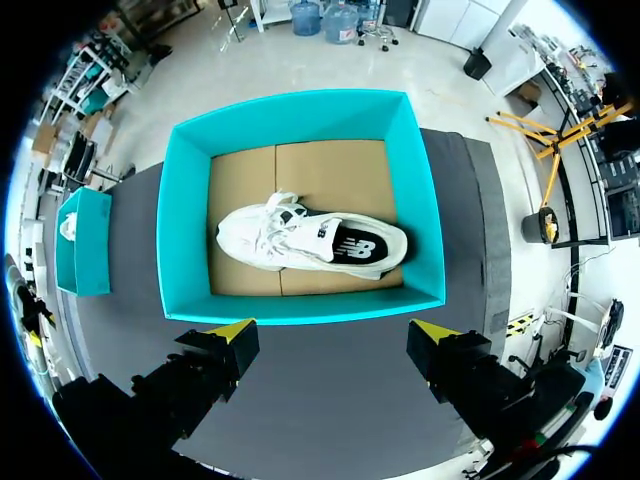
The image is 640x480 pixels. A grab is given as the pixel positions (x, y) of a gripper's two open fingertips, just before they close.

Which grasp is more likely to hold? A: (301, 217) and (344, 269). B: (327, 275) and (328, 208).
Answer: B

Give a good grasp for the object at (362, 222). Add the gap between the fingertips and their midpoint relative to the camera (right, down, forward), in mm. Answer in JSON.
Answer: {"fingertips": [[317, 274], [325, 207]], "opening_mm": 86, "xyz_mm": [-16, -7, 264]}

